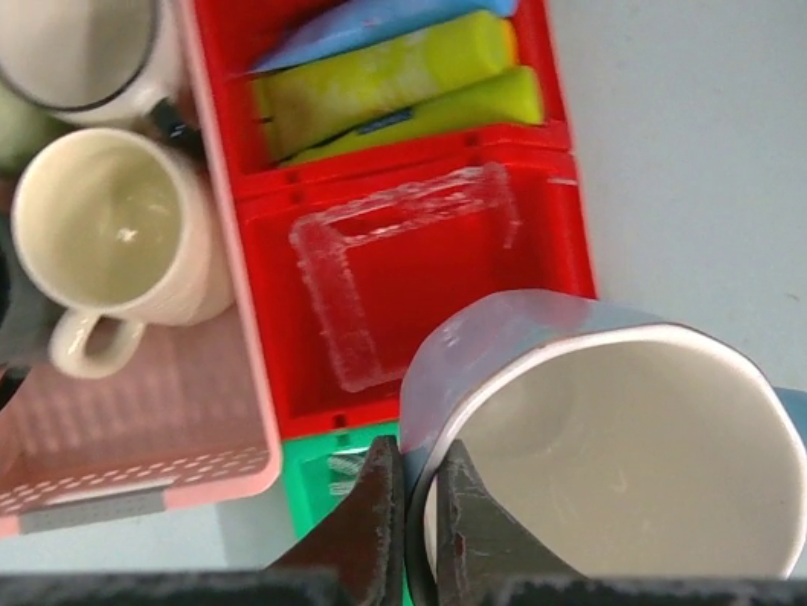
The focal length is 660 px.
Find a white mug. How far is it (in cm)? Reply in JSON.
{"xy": [119, 248], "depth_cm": 39.3}
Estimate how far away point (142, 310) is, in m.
0.329
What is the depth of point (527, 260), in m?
0.385
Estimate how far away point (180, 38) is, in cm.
31.4
